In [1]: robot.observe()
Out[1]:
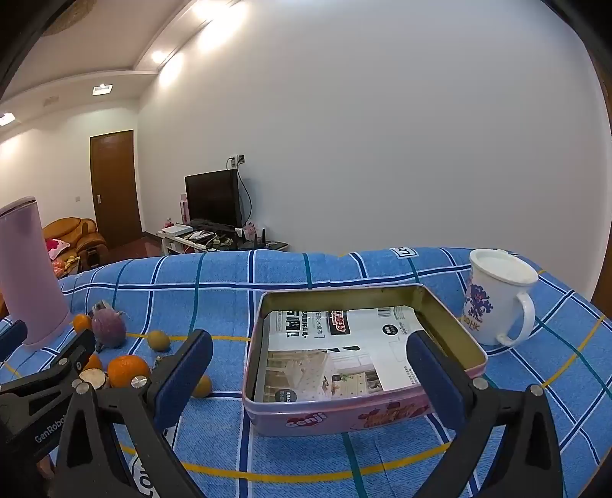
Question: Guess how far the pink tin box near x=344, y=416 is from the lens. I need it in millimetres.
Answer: approximately 139 mm

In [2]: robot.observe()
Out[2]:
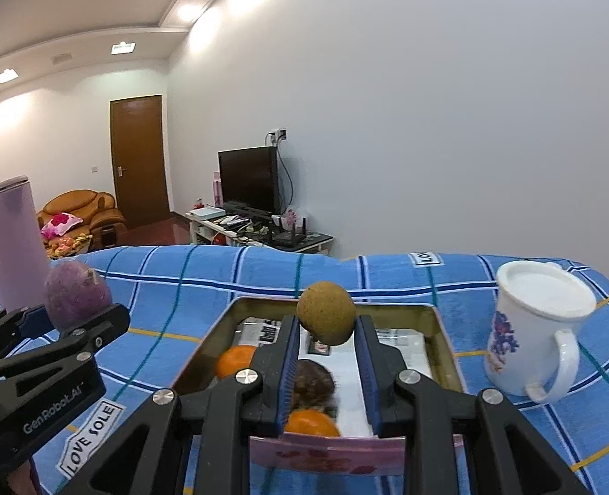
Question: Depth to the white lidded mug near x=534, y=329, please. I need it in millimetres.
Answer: approximately 144 mm

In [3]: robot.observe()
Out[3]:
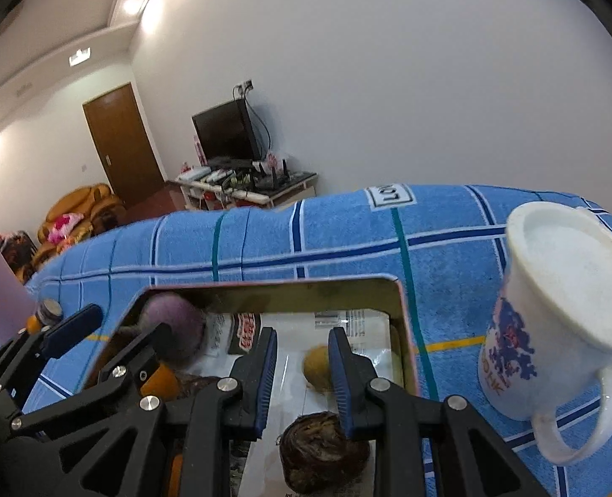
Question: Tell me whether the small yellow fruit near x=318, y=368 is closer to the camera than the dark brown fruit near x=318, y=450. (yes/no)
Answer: no

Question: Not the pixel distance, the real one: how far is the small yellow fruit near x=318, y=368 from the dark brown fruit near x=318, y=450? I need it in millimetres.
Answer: approximately 52 mm

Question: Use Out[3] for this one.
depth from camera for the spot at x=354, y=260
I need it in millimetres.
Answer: approximately 185 mm

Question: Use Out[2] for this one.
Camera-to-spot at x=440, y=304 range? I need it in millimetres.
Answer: approximately 272 mm

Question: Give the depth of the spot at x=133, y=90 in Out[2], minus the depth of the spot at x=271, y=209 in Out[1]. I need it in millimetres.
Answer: 1637 mm

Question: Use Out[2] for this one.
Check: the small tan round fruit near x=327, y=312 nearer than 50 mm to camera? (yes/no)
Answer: no

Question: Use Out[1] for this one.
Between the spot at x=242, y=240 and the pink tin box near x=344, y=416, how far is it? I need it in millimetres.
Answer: approximately 1516 mm

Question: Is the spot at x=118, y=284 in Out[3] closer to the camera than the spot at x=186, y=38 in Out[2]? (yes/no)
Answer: yes

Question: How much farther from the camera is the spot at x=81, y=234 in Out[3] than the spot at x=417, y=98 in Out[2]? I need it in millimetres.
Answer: 635 mm

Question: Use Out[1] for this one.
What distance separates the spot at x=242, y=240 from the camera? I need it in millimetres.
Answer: approximately 1554 mm

